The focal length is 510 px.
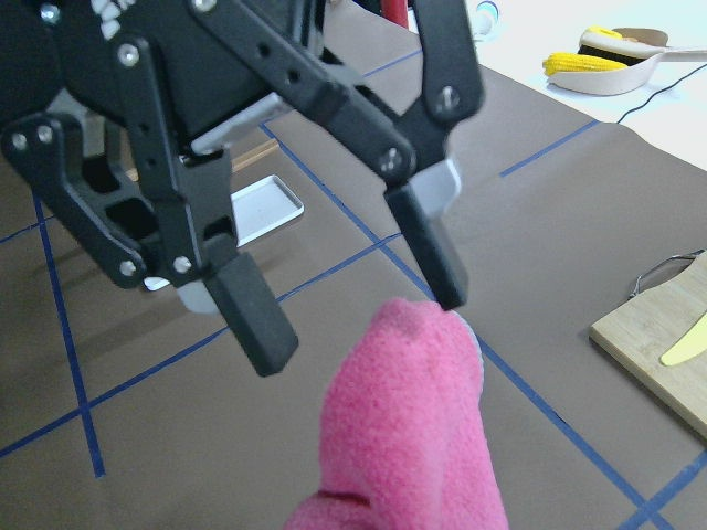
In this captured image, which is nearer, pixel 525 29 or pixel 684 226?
pixel 684 226

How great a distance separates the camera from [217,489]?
0.48m

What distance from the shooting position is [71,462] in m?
0.53

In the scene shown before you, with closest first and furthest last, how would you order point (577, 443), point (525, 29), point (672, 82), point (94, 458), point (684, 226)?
point (577, 443) < point (94, 458) < point (684, 226) < point (672, 82) < point (525, 29)

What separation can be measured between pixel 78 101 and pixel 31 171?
0.098 ft

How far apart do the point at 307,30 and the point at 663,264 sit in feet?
1.86

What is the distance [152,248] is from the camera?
0.582 feet

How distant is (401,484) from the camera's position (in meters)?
0.14

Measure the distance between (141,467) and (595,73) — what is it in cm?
99.9

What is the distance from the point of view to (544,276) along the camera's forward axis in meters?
0.59

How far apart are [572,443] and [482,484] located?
1.138 feet

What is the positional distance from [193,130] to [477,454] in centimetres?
13.6

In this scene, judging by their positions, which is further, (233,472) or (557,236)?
(557,236)

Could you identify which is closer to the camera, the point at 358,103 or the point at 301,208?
the point at 358,103

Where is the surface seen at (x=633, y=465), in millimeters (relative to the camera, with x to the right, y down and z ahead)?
(240, 174, 438)

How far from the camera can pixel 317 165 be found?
81.6 cm

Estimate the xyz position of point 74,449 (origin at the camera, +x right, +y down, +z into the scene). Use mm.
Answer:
(-295, 197, 537)

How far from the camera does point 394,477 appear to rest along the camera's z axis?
0.14m

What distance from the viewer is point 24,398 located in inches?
23.44

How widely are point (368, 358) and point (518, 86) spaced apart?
837 millimetres

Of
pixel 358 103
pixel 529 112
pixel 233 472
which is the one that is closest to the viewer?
pixel 358 103

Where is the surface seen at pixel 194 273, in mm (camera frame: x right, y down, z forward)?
(-53, 3, 171)

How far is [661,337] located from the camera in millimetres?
498
